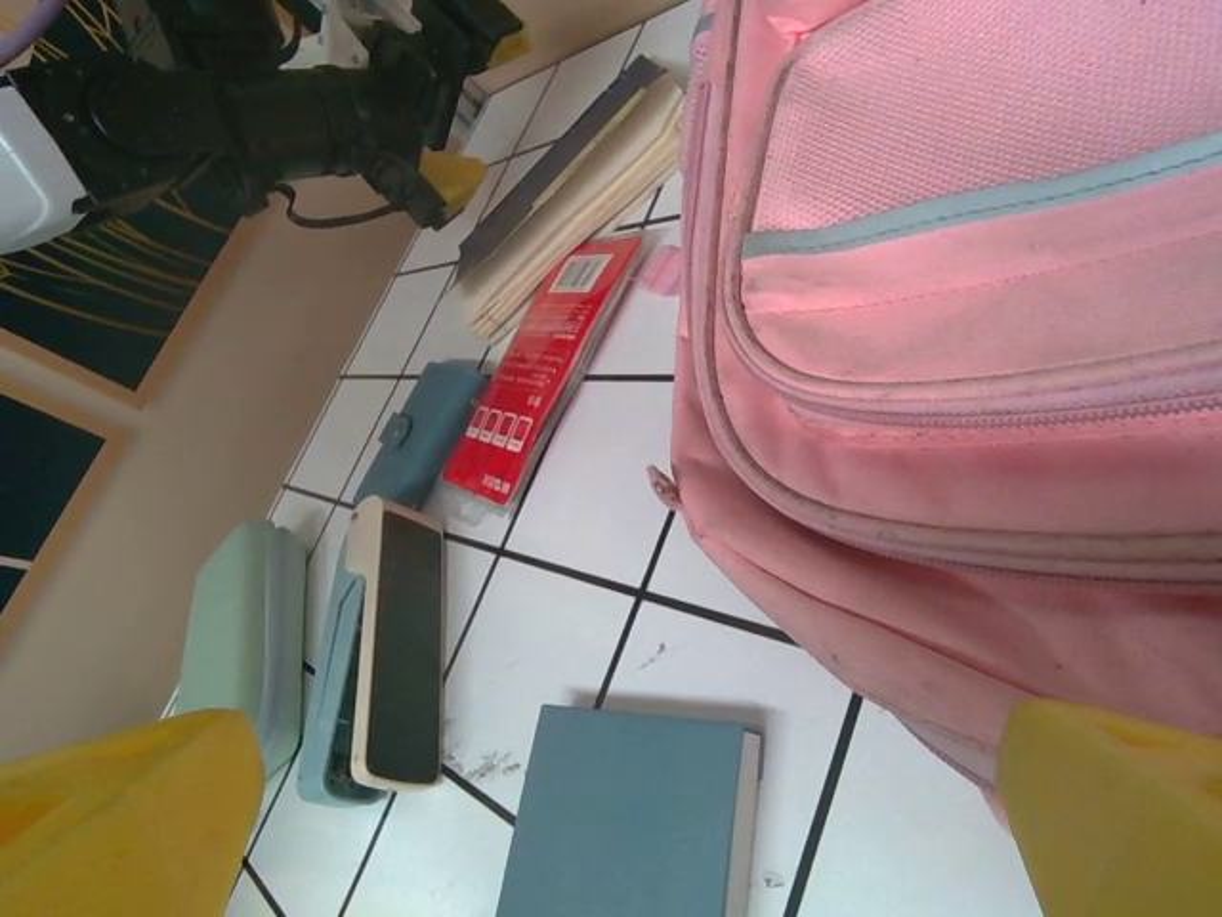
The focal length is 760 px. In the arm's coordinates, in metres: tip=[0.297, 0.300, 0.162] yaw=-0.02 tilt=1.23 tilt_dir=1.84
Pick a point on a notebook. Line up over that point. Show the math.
Notebook: pixel (638, 803)
Spot straight below the gripper: (1010, 891)
Offset right in the picture ≈ -0.105 m
Offset up in the picture ≈ 0.036 m
Picture right, in the arm's axes = (cos(yaw), sin(yaw)) = (cos(-0.02), sin(-0.02)) = (1.000, -0.020)
Picture up, in the arm's axes = (-sin(yaw), cos(yaw)) = (0.020, 1.000)
Move = offset right × picture right + offset up × picture up = -0.105 × (1.000, -0.020) + 0.036 × (0.020, 1.000) = (-0.104, 0.038) m
New position = tip + move = (0.297, 0.300) + (-0.104, 0.038) = (0.193, 0.338) m
Length of the move = √((-0.104)² + 0.038²) = 0.111 m
Already lined up (within 0.02 m)? 0.111 ≥ 0.02, so no
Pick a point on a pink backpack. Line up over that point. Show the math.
Pink backpack: pixel (948, 383)
Spot straight below the gripper: (1010, 891)
Offset right in the picture ≈ 0.040 m (measured parallel to the ground, though from here the point appears left of the landing spot)
Offset up in the picture ≈ 0.088 m
Picture right, in the arm's axes = (cos(yaw), sin(yaw)) = (cos(-0.02), sin(-0.02)) = (1.000, -0.020)
Picture up, in the arm's axes = (-sin(yaw), cos(yaw)) = (0.020, 1.000)
Move = offset right × picture right + offset up × picture up = 0.040 × (1.000, -0.020) + 0.088 × (0.020, 1.000) = (0.042, 0.087) m
New position = tip + move = (0.297, 0.300) + (0.042, 0.087) = (0.339, 0.387) m
Length of the move = √(0.042² + 0.087²) = 0.097 m
Already lined up (within 0.02 m)? 0.097 ≥ 0.02, so no
